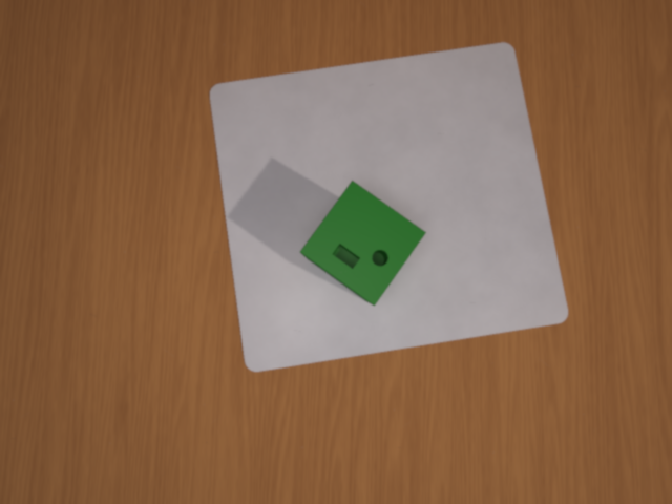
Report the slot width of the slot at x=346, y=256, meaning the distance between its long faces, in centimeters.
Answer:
About 1 cm
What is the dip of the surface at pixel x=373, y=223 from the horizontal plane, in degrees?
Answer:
About 0 degrees
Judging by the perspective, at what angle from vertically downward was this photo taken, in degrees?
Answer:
About 5 degrees
